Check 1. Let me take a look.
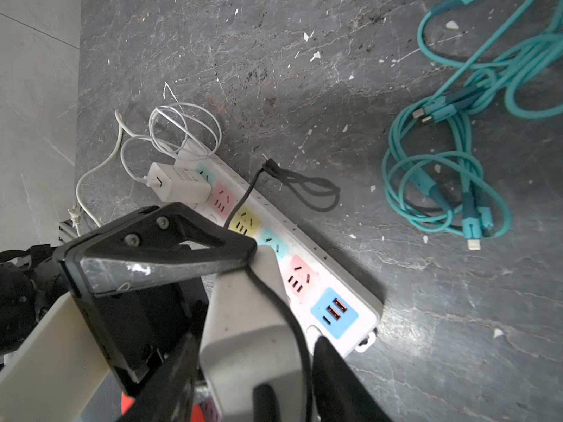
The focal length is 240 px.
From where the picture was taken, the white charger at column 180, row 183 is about 25 centimetres away.
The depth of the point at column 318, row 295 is 24 centimetres.
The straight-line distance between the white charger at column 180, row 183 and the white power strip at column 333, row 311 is 20 centimetres.
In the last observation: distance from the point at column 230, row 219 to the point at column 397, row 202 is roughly 17 centimetres
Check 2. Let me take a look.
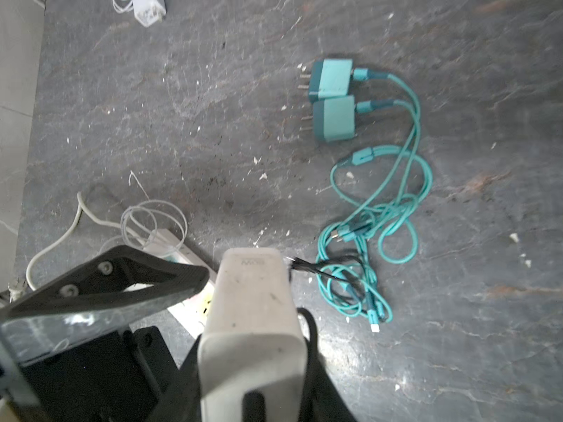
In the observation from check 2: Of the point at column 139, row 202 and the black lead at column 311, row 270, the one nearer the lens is the black lead at column 311, row 270.
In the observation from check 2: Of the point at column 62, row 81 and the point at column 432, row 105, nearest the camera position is the point at column 432, row 105.
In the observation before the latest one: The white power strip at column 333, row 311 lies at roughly 23 centimetres from the camera.
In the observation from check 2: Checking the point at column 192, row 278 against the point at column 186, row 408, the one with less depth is the point at column 186, row 408.
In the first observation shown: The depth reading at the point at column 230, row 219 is 28 centimetres.
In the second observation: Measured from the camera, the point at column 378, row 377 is 28 centimetres away.
